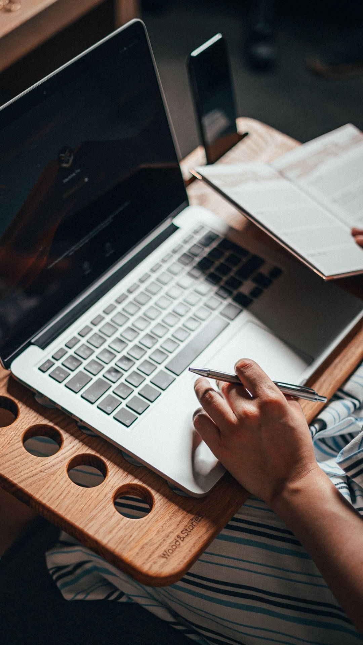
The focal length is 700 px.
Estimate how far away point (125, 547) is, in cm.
59.8
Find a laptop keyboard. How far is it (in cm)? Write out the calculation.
Pixel: (160, 324)
Edges: (77, 394), (247, 251)
Span in pixels = √((247 − 77)² + (394 − 251)²) = 222 px
True span ≈ 23.0 cm
Depth = focal length × true span / span in pixels = 700 × 23.0 / 222 = 72.5 cm
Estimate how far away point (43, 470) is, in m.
0.637
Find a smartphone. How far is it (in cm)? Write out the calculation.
Pixel: (214, 96)
Edges: (208, 40), (219, 157)
Span in pixels = √((219 − 208)² + (157 − 40)²) = 118 px
True span ≈ 14.4 cm
Depth = focal length × true span / span in pixels = 700 × 14.4 / 118 = 85.4 cm
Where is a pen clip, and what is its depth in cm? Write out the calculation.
Pixel: (296, 387)
Edges: (274, 382), (316, 392)
Span in pixels = √((316 − 274)² + (392 − 382)²) = 43 px
True span ≈ 4.0 cm
Depth = focal length × true span / span in pixels = 700 × 4.0 / 43 = 65.1 cm
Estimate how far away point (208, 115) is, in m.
0.859
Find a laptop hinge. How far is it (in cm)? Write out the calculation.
Pixel: (98, 292)
Edges: (8, 366), (177, 226)
Span in pixels = √((177 − 8)² + (366 − 226)²) = 219 px
True span ≈ 23.1 cm
Depth = focal length × true span / span in pixels = 700 × 23.1 / 219 = 73.8 cm
